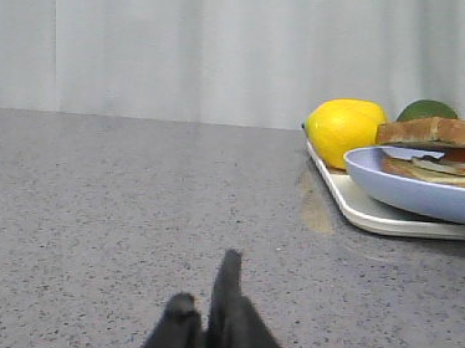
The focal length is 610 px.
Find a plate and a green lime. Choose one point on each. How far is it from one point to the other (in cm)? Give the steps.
Plate: pixel (448, 203), depth ≈ 40.9 cm
Green lime: pixel (415, 108), depth ≈ 63.7 cm
Offset in the image plane ≈ 11.1 cm
Depth offset = 63.7 - 40.9 = 22.8 cm
Distance = sqrt(offset in the image plane^2 + depth offset^2) = sqrt(11.1^2 + 22.8^2) = 25.4 cm
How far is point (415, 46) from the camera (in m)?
0.760
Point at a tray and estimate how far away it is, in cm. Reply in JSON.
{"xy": [377, 218], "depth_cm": 47.7}
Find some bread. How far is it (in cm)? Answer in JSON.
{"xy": [427, 133], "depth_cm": 46.6}
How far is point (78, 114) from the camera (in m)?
0.795
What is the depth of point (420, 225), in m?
0.439
